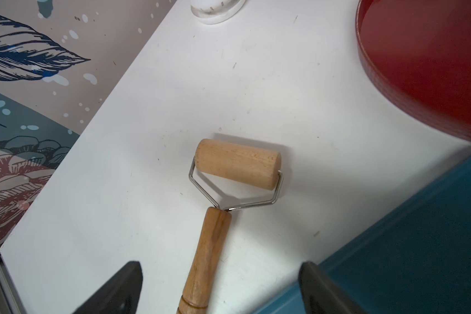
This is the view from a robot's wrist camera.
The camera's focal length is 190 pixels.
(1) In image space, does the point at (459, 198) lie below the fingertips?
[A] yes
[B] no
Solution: B
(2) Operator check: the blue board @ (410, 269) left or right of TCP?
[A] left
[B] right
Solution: B
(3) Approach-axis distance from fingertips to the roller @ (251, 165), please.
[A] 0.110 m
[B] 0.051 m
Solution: A
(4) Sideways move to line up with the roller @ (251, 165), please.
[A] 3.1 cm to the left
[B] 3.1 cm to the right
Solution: B
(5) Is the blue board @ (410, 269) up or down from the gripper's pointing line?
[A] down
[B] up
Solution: A
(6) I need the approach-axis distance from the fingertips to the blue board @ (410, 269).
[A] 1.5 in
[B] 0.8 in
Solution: A
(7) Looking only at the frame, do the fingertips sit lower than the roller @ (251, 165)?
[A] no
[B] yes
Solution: B
